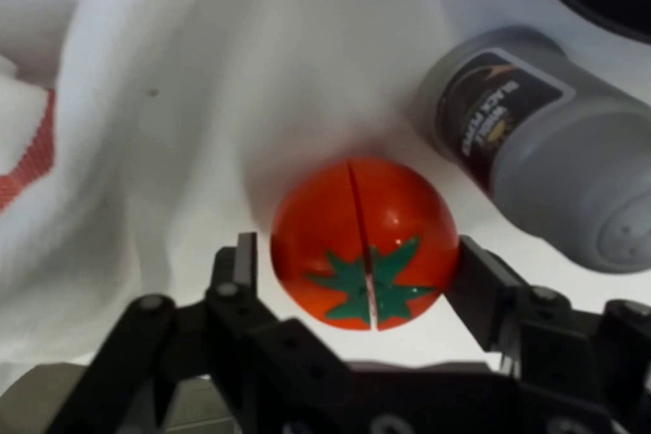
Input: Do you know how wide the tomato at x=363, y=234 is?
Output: Approximately 0.057 metres.
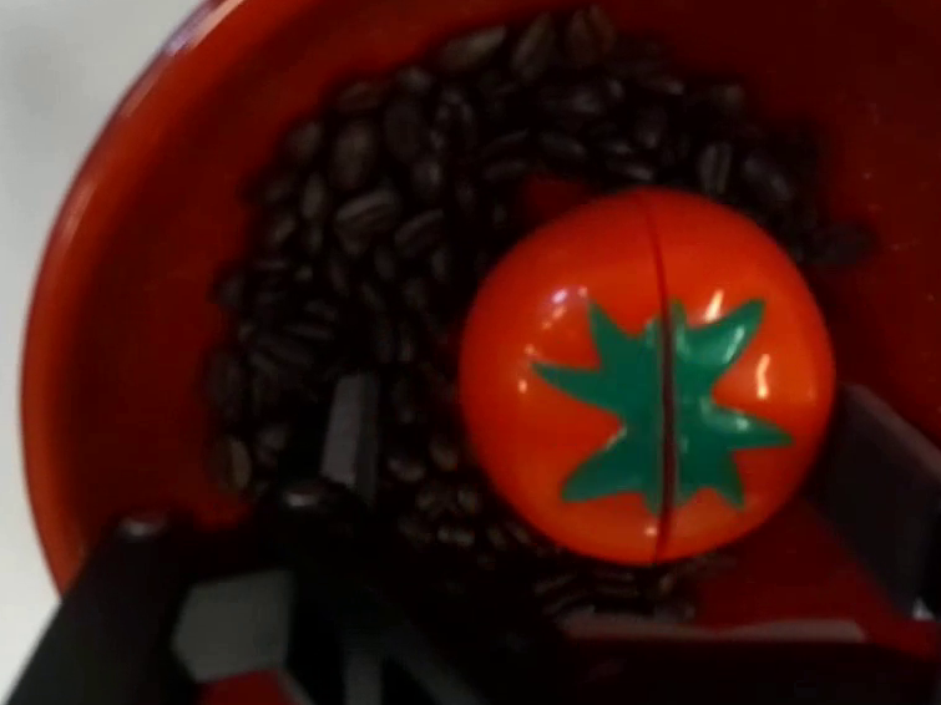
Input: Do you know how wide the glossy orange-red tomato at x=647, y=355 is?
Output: Approximately 0.054 metres.
